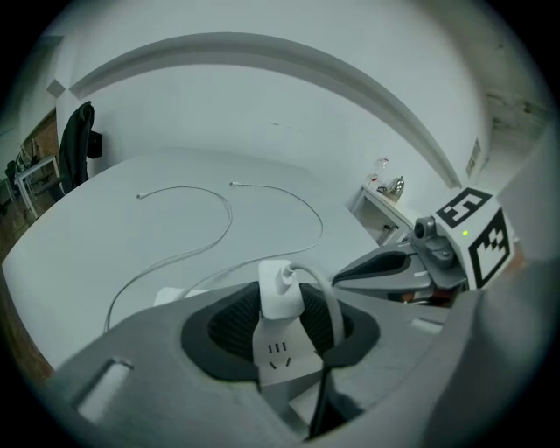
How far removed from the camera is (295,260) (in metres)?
0.220

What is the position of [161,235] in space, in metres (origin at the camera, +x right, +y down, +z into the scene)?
(-0.197, 0.023, 0.176)

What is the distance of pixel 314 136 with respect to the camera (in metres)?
0.823

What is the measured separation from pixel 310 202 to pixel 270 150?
2.078ft

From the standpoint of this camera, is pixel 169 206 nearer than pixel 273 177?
Yes

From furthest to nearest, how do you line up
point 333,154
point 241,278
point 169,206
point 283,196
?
point 333,154 → point 283,196 → point 169,206 → point 241,278

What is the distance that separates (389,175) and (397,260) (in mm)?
1336

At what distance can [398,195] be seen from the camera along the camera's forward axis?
95.9 cm

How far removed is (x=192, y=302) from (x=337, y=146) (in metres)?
1.115

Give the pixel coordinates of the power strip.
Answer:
(276,357)

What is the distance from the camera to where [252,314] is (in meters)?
0.094

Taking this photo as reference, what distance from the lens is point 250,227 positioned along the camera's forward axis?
0.257 metres

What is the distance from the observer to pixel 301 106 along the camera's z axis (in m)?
0.702

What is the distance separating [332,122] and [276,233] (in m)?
0.960

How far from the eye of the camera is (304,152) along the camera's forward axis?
0.882m

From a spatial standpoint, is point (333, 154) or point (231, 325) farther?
point (333, 154)

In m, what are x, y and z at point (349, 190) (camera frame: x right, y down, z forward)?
(0.610, -0.278, 1.064)

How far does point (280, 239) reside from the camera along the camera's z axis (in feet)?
0.826
